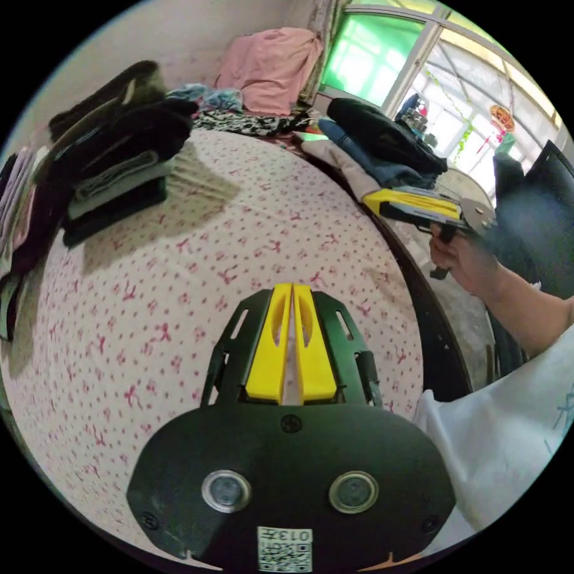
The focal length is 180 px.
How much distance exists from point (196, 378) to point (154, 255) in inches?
8.81

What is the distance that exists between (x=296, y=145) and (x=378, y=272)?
1.898 feet

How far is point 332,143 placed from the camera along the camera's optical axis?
433mm

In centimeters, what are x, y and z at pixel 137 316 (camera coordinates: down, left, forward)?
(4.6, 23.5, 21.7)

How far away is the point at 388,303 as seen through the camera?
0.330m

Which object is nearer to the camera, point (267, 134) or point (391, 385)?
point (391, 385)

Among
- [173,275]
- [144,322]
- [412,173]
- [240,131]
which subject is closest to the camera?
[144,322]

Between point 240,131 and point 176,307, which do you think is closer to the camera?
point 176,307

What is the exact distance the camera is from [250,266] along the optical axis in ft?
0.974

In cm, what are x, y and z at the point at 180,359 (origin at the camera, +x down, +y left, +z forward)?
(10.2, 15.1, 21.0)

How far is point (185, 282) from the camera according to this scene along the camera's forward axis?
25.9 cm

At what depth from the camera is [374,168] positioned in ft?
1.225

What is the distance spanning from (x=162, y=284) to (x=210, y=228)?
0.139m

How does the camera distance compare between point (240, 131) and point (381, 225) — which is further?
point (240, 131)

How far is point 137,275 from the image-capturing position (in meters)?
0.242

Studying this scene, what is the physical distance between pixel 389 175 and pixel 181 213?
1.655ft

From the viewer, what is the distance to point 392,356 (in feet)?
0.926

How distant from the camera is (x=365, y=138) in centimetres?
35.4

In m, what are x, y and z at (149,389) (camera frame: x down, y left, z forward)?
(0.144, 0.194, 0.179)

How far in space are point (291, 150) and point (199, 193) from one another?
1.358ft

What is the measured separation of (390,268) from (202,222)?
0.426 m

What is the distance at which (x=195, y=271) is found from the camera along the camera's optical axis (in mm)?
271

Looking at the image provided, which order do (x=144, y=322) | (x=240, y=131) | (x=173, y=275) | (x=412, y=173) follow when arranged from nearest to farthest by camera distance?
(x=144, y=322) < (x=173, y=275) < (x=412, y=173) < (x=240, y=131)
